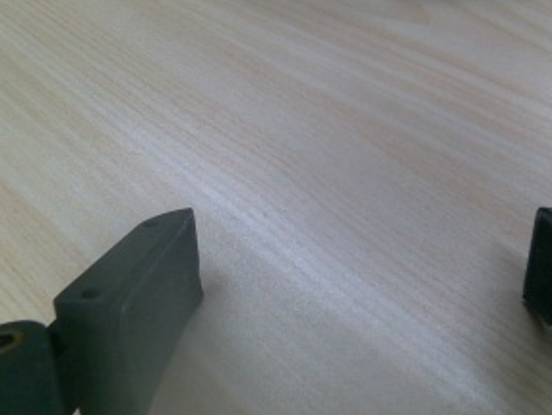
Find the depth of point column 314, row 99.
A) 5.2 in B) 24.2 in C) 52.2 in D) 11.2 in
A
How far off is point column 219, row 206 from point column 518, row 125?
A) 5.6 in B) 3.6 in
B
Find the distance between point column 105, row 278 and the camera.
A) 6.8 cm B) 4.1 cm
A
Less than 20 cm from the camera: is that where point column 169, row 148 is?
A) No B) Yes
B
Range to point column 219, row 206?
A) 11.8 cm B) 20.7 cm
A
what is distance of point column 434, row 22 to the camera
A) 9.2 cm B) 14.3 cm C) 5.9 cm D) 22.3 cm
B
